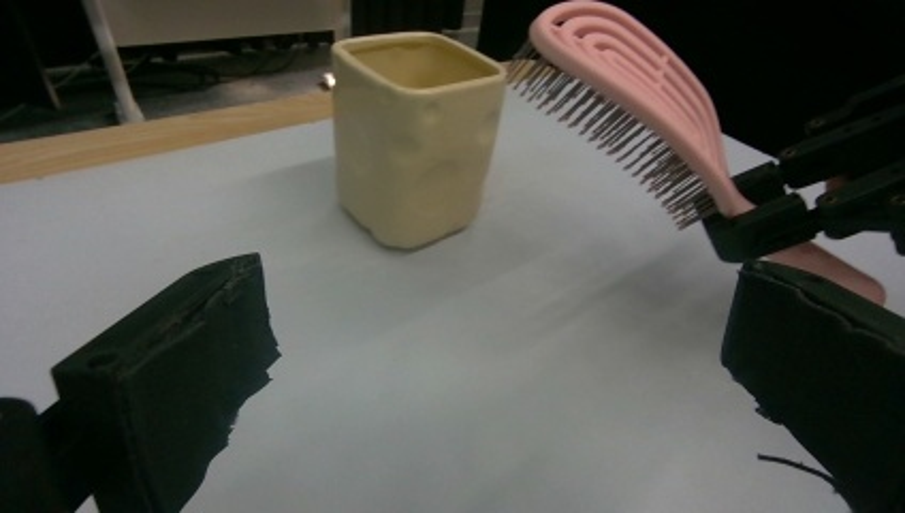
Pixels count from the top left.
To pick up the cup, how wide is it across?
I'd estimate 0.097 m.
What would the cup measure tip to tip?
Approximately 0.138 m.
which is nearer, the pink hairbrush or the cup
It looks like the pink hairbrush is nearer.
